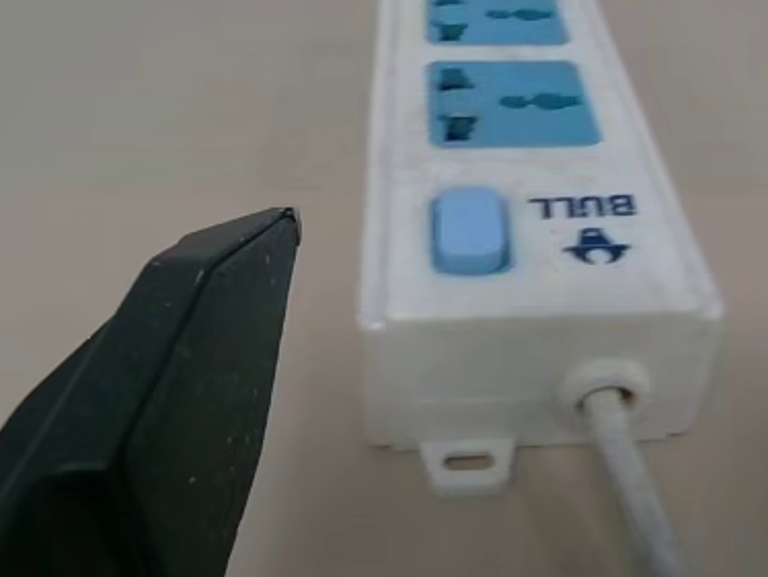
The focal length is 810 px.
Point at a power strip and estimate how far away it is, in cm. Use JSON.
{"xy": [536, 278], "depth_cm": 13.0}
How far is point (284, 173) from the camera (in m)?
0.20
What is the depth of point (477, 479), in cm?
13.7
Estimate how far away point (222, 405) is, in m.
0.07
